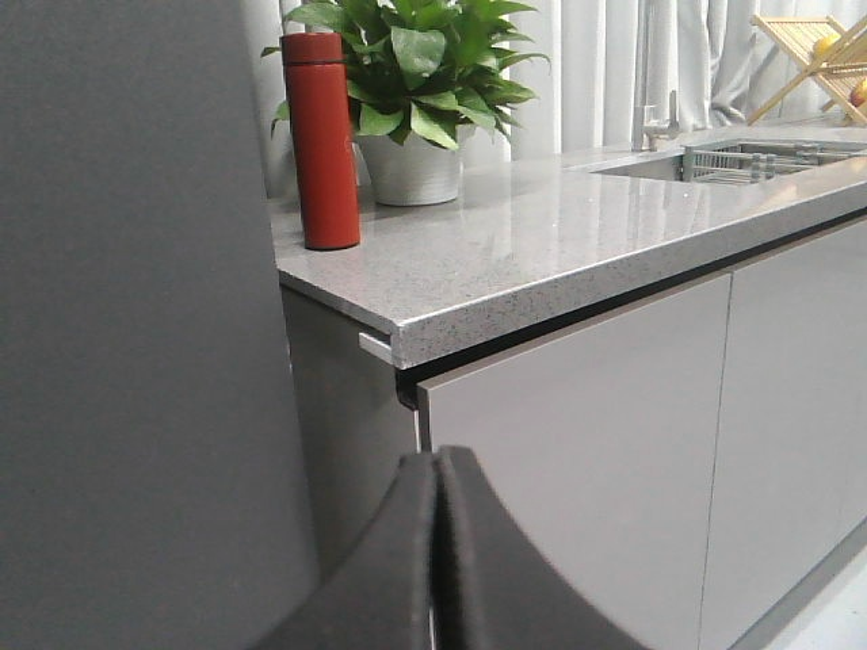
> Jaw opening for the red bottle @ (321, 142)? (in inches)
3 inches
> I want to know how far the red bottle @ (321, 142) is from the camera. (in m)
0.77 meters
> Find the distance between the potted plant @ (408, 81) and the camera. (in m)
0.92 meters
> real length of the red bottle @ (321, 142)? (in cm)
25 centimeters
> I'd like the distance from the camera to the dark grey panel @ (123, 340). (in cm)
47 centimeters
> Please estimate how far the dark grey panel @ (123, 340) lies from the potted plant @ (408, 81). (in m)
0.59 meters
